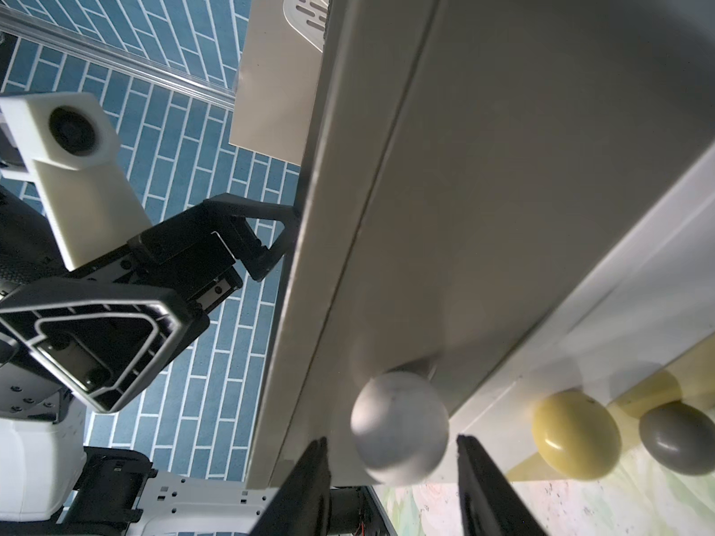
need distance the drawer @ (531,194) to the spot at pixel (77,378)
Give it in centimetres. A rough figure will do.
20 cm
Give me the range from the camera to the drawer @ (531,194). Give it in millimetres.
53 mm
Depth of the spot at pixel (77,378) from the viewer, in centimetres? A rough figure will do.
15 cm
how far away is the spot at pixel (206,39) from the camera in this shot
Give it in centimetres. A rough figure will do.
66 cm
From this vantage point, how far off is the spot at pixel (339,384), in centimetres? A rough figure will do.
9 cm
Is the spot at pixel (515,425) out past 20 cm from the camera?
no
